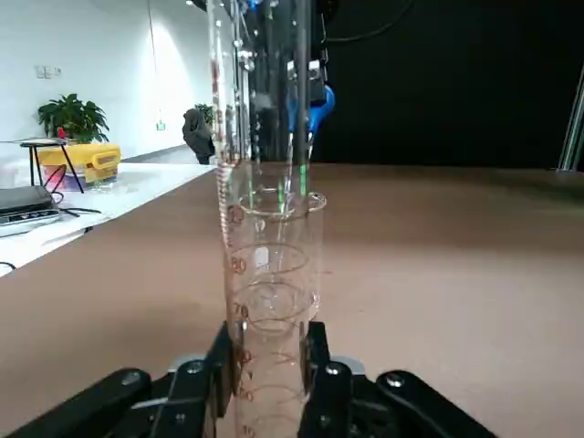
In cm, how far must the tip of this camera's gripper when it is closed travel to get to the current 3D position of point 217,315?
21.6

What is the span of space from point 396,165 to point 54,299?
109.2cm

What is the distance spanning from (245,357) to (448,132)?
1.236 meters

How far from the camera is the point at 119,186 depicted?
0.914 metres

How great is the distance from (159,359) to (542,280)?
1.438 ft

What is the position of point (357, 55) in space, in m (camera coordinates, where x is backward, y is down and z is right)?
(-1.138, -0.546, 0.205)

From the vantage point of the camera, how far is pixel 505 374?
27.9 cm

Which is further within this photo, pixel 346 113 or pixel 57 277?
pixel 346 113

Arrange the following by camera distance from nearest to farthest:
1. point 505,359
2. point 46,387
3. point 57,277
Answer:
point 46,387
point 505,359
point 57,277

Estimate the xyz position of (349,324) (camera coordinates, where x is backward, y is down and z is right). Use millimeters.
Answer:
(-342, 97, 54)

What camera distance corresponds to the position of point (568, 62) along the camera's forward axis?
1.079 meters

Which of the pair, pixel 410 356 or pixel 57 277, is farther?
pixel 57 277

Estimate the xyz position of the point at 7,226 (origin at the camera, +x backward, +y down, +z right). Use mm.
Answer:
(-589, 4, -480)

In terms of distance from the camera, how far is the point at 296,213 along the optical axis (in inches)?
4.21

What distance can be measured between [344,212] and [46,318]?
0.508 m

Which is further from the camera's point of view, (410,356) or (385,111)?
(385,111)

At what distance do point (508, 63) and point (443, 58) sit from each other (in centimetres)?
19.8

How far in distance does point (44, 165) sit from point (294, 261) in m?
0.954

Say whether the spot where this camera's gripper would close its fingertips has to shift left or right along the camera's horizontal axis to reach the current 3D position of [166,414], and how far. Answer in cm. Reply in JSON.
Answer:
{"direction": "left", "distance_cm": 2.1}

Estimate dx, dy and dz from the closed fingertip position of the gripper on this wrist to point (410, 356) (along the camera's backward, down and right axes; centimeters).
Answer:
(-14.4, 6.2, 10.7)

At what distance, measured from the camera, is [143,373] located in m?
0.106

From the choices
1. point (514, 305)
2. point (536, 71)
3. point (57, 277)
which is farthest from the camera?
point (536, 71)

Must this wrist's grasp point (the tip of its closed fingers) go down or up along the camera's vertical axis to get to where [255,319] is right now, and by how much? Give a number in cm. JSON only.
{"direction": "up", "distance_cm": 1.9}

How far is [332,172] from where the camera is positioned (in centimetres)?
111.6

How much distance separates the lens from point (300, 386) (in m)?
0.129

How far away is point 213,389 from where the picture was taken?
0.365 feet

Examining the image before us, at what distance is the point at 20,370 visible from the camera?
281 mm
